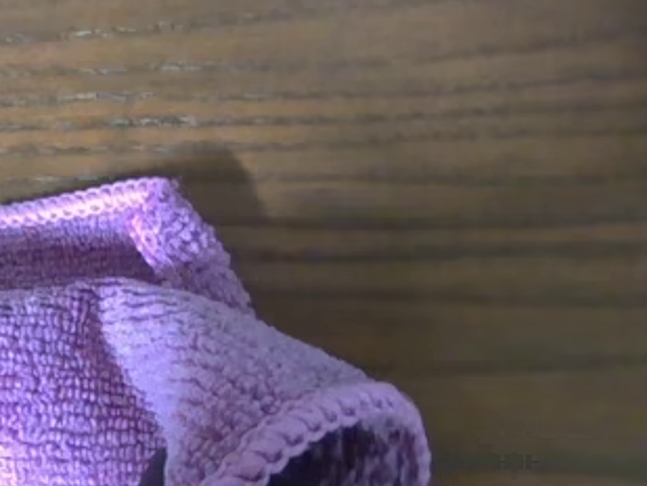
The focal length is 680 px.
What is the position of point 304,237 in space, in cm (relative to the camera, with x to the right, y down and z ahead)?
(-0.4, -0.1, 12.8)

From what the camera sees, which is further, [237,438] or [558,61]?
[558,61]

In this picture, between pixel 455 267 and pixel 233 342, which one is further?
pixel 455 267

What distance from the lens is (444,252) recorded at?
0.418ft

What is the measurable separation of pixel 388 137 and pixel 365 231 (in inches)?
0.72

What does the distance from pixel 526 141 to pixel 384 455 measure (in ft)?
0.208

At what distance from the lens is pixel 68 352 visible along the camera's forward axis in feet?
0.361

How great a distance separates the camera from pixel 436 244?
12.8 cm

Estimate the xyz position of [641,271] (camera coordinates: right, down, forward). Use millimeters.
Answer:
(52, 5, 127)

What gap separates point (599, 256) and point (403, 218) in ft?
0.108

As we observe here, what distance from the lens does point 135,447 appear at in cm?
10.8

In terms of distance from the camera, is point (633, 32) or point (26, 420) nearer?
point (26, 420)

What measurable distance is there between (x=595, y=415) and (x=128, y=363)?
0.255 feet

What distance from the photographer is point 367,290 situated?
127 mm

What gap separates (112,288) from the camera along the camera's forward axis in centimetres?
11.3

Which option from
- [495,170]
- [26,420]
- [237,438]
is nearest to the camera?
[237,438]

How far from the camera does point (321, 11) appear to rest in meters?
0.135

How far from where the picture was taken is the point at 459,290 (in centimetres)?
12.6

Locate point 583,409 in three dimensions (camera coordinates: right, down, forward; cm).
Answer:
(4.2, 2.8, 12.3)

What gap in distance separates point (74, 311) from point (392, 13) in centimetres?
8.2

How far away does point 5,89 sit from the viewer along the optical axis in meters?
0.134

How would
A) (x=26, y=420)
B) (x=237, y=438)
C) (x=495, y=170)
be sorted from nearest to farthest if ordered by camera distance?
(x=237, y=438)
(x=26, y=420)
(x=495, y=170)

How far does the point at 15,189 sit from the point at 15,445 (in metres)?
0.052
